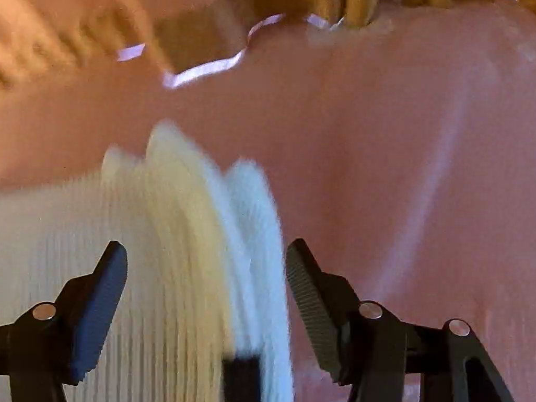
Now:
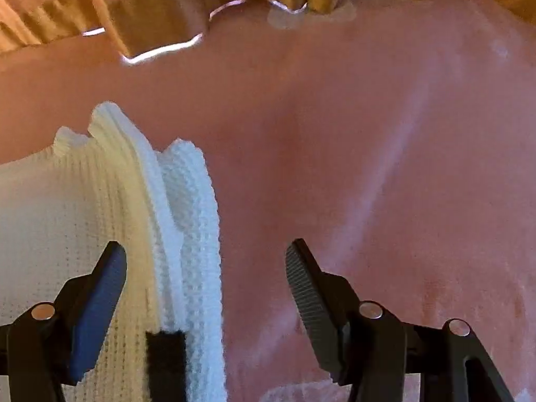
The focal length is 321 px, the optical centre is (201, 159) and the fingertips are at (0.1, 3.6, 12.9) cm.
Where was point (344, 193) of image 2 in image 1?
[393, 206]
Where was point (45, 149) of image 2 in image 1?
[93, 171]
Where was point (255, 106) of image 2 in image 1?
[303, 122]
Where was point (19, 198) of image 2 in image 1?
[65, 220]
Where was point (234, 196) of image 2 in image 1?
[288, 214]
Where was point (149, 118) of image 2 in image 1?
[199, 137]
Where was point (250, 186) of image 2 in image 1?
[304, 203]
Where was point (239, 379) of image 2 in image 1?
[305, 395]
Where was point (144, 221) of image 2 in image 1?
[212, 243]
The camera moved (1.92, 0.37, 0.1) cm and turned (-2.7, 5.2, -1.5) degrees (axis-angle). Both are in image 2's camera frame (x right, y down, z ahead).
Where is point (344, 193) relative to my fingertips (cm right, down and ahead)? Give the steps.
Same point in image 1: (393, 206)
Lens distortion: too large to triangulate
Depth ~ 21.6 cm
Right of the camera ~ 10.3 cm
Down from the camera ~ 2.5 cm
From the fingertips = (right, down, depth) - fingertips = (10.3, 2.5, 21.6) - (0.1, 3.6, 12.9) = (10.2, -1.1, 8.7) cm
Between the fingers? no
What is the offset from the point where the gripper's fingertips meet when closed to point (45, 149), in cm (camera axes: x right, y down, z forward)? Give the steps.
Same point in image 1: (93, 171)
Lens distortion: too large to triangulate
Depth ~ 29.5 cm
Right of the camera ~ -15.8 cm
Down from the camera ~ -1.0 cm
From the fingertips = (right, down, depth) - fingertips = (-15.8, -1.0, 29.5) - (0.1, 3.6, 12.9) = (-15.9, -4.6, 16.6) cm
Between the fingers? no
